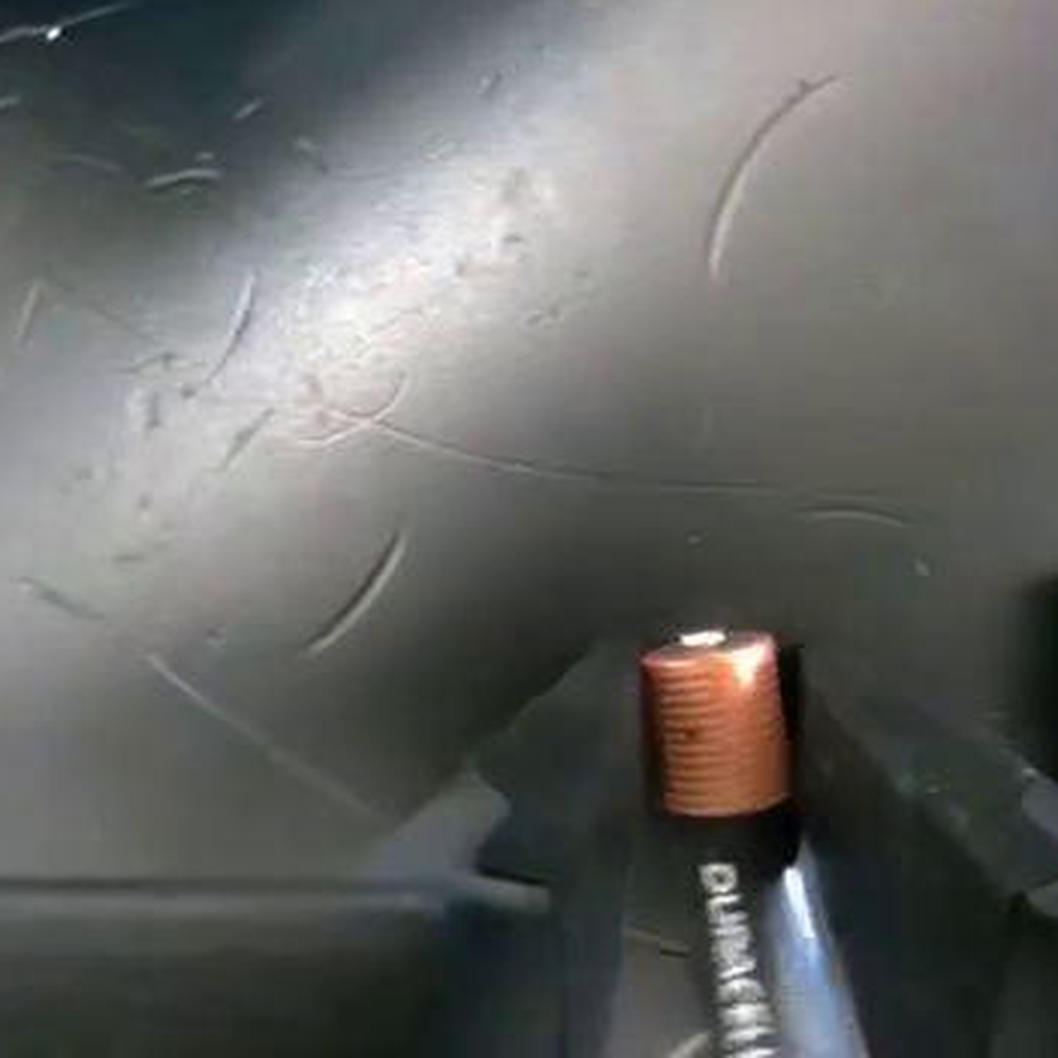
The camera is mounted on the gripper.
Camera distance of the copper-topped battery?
around 9 centimeters
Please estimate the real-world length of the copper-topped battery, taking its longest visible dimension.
around 2 centimeters
